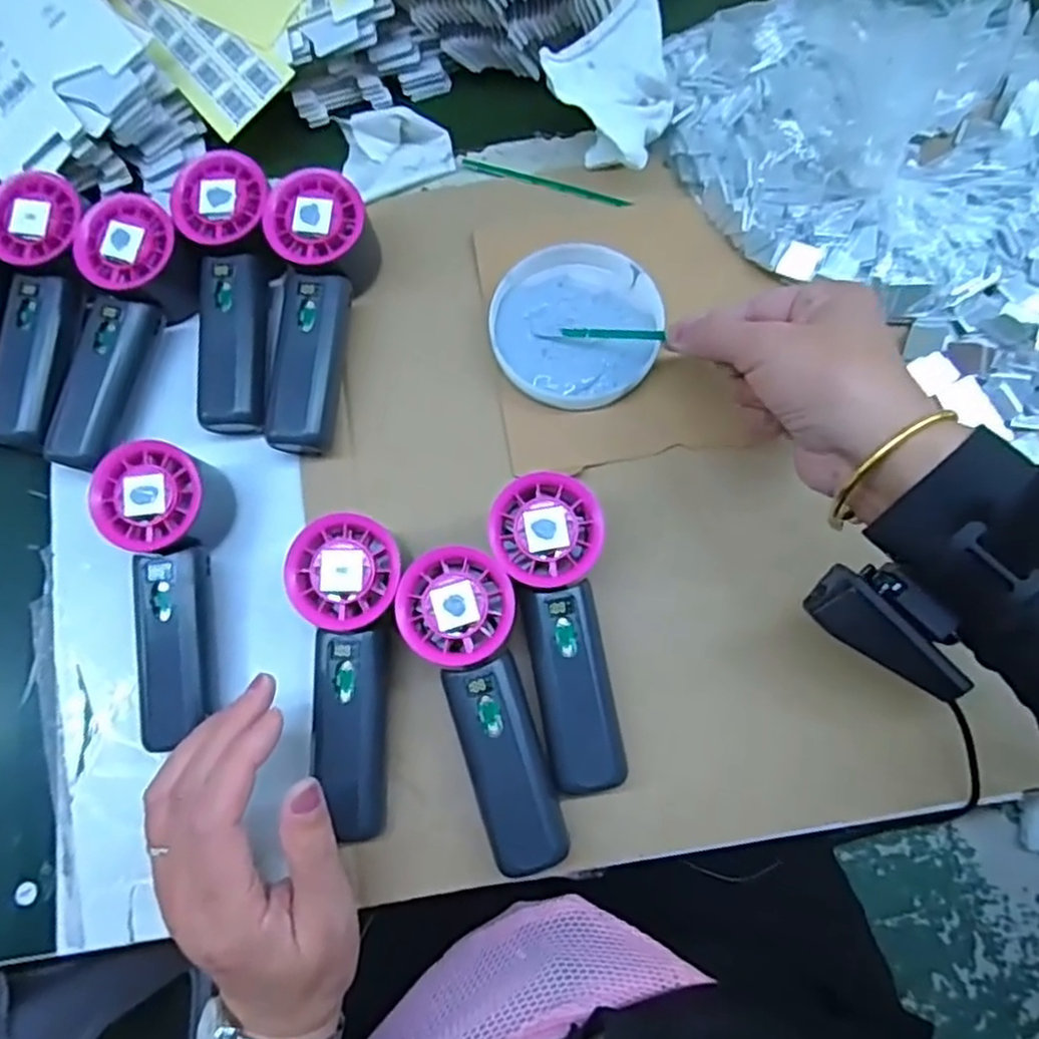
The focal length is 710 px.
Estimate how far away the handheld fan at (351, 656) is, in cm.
35.8
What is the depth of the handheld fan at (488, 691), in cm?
35.2
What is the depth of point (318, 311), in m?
0.381
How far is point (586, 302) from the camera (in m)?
0.414
